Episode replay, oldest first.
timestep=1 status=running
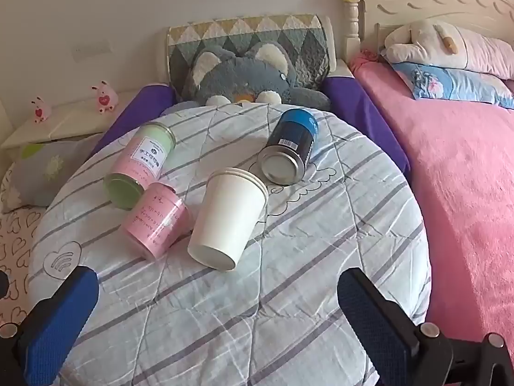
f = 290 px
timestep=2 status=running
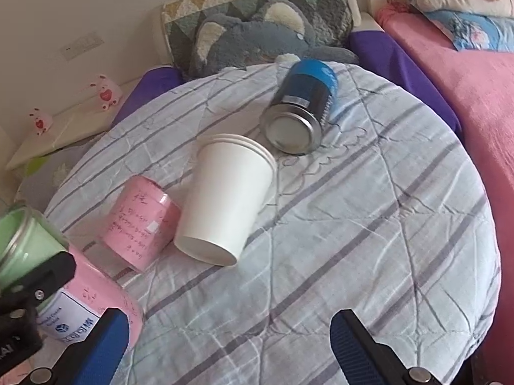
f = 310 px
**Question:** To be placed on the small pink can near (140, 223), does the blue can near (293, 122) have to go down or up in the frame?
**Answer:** down

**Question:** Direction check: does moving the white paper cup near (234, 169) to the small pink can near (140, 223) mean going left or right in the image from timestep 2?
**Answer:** left

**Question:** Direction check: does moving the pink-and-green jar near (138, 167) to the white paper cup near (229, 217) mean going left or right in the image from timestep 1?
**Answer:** right

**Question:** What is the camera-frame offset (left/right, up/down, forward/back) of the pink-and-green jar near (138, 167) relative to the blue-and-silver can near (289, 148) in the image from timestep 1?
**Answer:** left: 7.6 inches, down: 0.8 inches and forward: 1.0 inches

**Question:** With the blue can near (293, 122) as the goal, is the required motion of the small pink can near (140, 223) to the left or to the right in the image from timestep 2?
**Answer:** right

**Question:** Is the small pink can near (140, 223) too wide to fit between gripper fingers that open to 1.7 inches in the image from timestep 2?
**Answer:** yes

